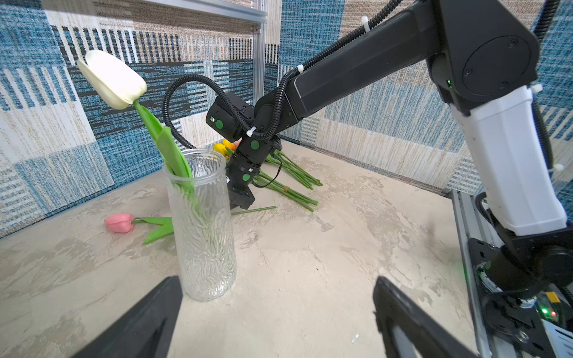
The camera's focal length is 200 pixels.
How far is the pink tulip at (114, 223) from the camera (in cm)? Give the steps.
Actual size ≈ 4.7 cm
Edges: (105, 223), (131, 223)
Apparent size = 131 − 105 = 26 px
Distance = focal length × actual size / apparent size = 200 × 4.7 / 26 = 36.2 cm
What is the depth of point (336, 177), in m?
0.61
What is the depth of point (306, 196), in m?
0.52
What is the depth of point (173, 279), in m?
0.09
